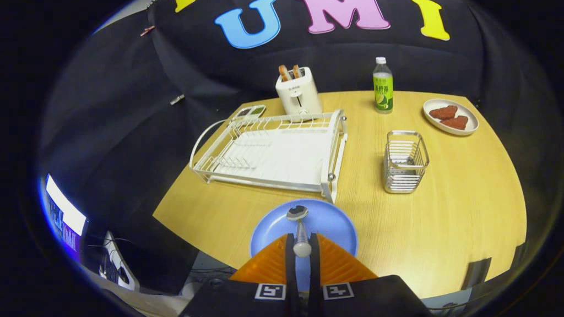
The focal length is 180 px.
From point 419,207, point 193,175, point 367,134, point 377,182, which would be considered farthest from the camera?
point 193,175

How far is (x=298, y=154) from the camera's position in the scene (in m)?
0.458

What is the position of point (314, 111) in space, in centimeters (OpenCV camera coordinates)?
(10.1, -17.0, 54.9)

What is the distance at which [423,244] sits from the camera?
0.634 feet

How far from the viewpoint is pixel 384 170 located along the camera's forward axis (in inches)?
12.46

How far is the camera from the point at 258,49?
67.7 cm

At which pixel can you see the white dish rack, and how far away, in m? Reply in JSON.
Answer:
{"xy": [272, 151], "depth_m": 0.506}

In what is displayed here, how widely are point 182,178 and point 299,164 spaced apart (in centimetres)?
44.5

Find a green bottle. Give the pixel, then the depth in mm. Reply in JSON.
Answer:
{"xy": [383, 86], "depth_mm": 420}

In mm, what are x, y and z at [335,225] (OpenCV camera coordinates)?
(89, 131, 277)

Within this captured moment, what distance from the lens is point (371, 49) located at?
0.541 m

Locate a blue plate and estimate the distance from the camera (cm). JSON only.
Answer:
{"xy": [327, 223], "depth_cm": 28.8}

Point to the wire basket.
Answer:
(405,161)

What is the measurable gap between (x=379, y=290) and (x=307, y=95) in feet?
1.770

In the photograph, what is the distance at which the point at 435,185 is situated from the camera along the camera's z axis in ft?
0.857

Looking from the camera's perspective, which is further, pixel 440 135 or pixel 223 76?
pixel 223 76

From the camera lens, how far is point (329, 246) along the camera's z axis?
0.367ft

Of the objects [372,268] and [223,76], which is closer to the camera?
[372,268]

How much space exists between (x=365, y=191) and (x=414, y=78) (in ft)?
2.240

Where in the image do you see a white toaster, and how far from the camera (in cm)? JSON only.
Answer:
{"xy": [298, 92], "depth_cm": 49.6}

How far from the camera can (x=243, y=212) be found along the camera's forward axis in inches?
15.31

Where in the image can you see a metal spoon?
(301, 233)

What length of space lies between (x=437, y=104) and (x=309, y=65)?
1.818 ft
